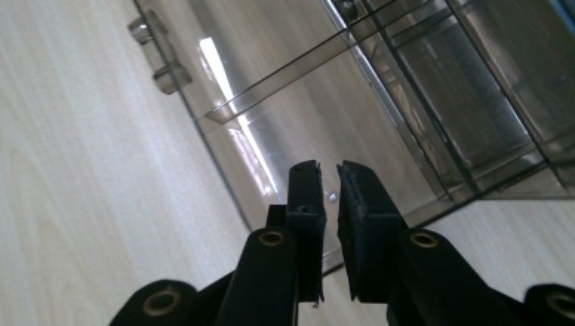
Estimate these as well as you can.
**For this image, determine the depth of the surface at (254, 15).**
about 7.0 inches

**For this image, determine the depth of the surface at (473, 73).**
about 6.4 inches

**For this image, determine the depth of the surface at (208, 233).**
about 6.6 inches

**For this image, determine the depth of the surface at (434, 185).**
about 6.2 inches

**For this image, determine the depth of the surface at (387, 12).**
about 6.7 inches

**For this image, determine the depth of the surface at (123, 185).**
about 6.9 inches

